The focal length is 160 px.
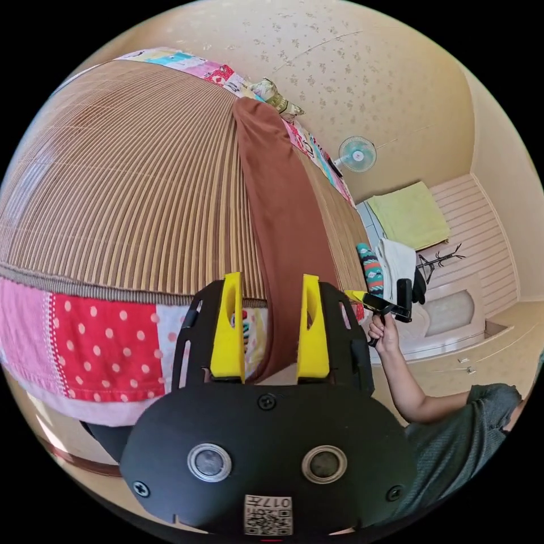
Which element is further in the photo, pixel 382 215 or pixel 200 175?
pixel 382 215

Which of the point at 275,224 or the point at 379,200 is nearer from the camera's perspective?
the point at 275,224

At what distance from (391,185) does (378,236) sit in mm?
1018

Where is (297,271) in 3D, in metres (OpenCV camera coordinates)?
(0.054, -0.016, 0.365)

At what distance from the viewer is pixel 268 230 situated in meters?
0.326

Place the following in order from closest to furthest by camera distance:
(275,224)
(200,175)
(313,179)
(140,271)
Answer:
(140,271) → (200,175) → (275,224) → (313,179)

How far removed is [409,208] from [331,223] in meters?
2.488

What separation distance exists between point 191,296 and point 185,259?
4.9cm

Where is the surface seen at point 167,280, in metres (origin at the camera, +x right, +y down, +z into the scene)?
(-0.126, 0.003, 0.164)

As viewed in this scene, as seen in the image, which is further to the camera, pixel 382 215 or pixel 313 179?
pixel 382 215

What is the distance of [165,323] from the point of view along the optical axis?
15.1 centimetres

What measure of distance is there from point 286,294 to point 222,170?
0.969 ft

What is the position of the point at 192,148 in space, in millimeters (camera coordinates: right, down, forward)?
(-169, -266, 236)

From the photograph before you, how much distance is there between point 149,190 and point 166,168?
6.1cm

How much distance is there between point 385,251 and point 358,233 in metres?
0.350

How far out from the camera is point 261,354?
0.847ft

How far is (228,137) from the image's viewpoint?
33.5 centimetres

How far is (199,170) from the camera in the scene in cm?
23.9

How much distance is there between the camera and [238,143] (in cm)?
35.7

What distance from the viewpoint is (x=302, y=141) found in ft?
3.332

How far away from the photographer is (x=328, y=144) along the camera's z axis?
1.503m

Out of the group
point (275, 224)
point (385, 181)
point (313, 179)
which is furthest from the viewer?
point (385, 181)

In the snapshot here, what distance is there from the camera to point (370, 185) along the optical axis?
2.105 meters
